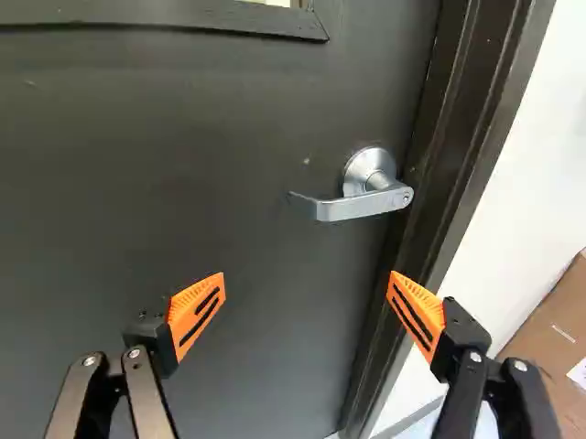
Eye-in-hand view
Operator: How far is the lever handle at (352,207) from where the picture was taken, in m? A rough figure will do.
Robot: 0.23
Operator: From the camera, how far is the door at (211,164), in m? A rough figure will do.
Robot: 0.22
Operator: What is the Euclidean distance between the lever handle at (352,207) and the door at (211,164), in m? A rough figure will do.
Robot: 0.15
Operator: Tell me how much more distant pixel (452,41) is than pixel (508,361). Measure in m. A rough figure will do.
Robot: 0.13
